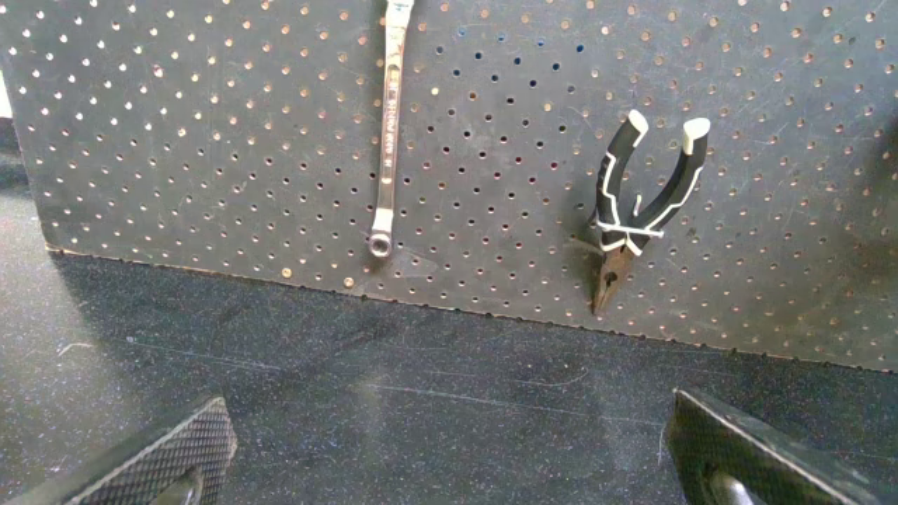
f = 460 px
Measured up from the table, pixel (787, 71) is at 20.9 cm.
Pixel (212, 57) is 16.9 cm above the table.
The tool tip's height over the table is 15.1 cm.
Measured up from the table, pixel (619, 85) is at 18.7 cm.
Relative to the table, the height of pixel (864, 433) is 0.0 cm.
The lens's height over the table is 23.0 cm.
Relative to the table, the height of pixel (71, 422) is 0.0 cm.
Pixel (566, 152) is 13.9 cm above the table.
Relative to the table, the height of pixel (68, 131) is 10.4 cm.
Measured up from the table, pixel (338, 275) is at 1.6 cm.
